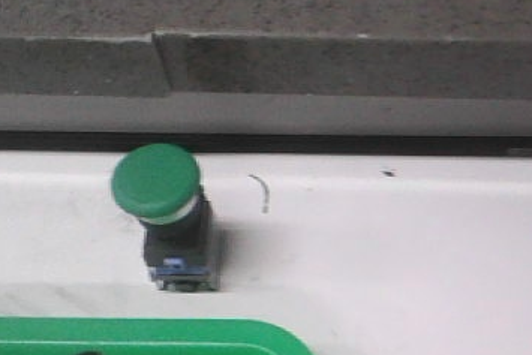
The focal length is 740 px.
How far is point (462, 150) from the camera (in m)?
0.421
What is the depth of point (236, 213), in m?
0.393
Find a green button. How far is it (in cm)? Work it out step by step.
Pixel: (156, 178)
Edge pixels: (111, 181), (200, 181)
Size in pixels = 200 - 111 = 89 px
Actual size: about 3.7 cm
Depth = focal length * actual size / size in pixels = 740 * 3.7 / 89 = 30.8 cm
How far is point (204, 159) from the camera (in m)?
0.416
